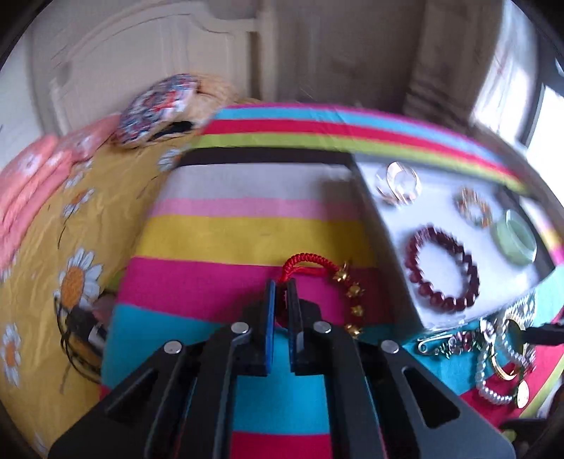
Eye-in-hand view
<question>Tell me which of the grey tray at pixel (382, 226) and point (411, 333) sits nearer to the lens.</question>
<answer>point (411, 333)</answer>
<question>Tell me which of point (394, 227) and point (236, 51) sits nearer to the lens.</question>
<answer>point (394, 227)</answer>
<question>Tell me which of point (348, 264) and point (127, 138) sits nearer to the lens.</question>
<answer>point (348, 264)</answer>
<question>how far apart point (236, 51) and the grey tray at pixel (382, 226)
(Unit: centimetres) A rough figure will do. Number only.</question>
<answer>105</answer>
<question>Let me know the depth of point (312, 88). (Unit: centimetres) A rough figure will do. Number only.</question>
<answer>88</answer>
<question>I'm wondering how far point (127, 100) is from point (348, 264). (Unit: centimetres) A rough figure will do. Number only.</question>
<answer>135</answer>
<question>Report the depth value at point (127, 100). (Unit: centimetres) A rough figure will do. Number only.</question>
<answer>82</answer>
